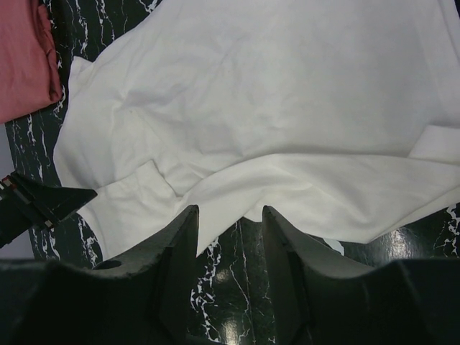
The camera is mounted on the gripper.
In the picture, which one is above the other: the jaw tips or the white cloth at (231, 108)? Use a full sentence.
The white cloth at (231, 108) appears above the jaw tips in the picture.
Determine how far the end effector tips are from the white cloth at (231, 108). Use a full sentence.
Right now, the white cloth at (231, 108) is 0.235 m from the gripper tips.
